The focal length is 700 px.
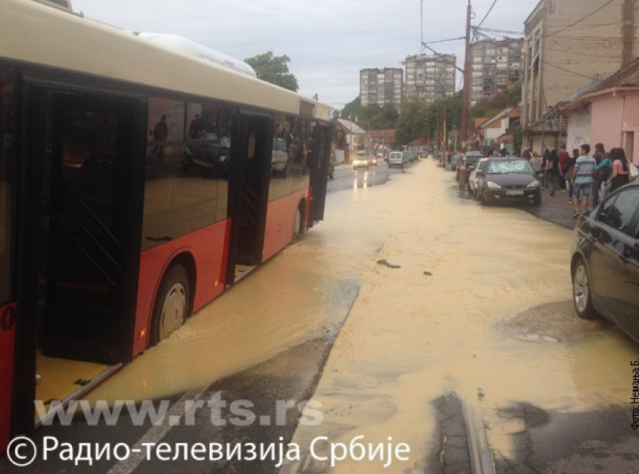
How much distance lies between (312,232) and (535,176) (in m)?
10.8

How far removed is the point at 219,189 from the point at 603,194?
1253 cm

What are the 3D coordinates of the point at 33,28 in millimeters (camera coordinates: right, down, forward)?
(-1620, -1182, 3985)

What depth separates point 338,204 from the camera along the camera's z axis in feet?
76.5

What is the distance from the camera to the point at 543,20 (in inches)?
1871

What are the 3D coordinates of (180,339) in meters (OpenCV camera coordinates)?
(-1.36, 1.01, 6.91)

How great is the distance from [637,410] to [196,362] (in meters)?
3.63

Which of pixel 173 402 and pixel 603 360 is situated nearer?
pixel 173 402

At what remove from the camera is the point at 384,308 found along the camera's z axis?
8.44 m

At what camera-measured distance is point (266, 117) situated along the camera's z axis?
383 inches

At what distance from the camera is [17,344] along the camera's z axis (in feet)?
13.5

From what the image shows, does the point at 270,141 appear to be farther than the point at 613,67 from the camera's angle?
No

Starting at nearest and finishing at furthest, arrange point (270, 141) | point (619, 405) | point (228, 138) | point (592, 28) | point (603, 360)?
1. point (619, 405)
2. point (603, 360)
3. point (228, 138)
4. point (270, 141)
5. point (592, 28)

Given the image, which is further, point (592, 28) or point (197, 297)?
point (592, 28)

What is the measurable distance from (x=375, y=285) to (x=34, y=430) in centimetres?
593

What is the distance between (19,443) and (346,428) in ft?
6.98

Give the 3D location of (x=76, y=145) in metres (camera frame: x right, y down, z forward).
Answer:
(-1.84, -0.69, 5.34)

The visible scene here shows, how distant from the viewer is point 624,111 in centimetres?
2374

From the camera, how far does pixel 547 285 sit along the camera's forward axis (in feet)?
32.1

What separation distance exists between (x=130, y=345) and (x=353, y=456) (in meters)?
2.14

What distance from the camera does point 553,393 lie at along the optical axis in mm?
5613

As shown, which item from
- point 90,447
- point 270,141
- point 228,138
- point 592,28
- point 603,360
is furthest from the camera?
point 592,28

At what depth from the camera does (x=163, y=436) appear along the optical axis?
471 cm
